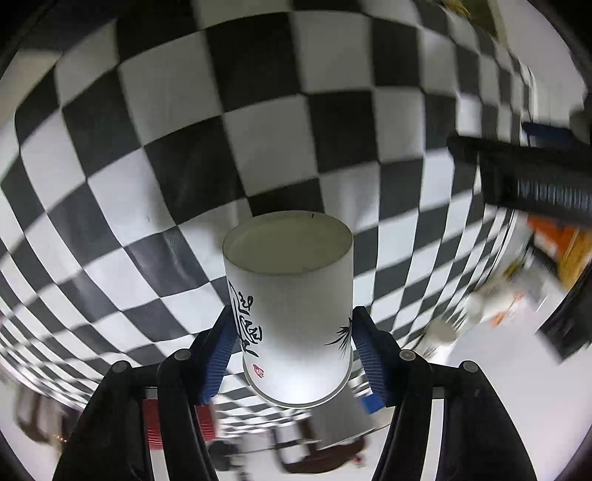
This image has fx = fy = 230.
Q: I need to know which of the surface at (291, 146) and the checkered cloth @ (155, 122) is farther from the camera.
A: the surface at (291, 146)
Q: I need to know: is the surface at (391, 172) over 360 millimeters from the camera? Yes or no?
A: no
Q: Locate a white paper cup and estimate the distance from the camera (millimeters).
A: (292, 307), 86 millimeters
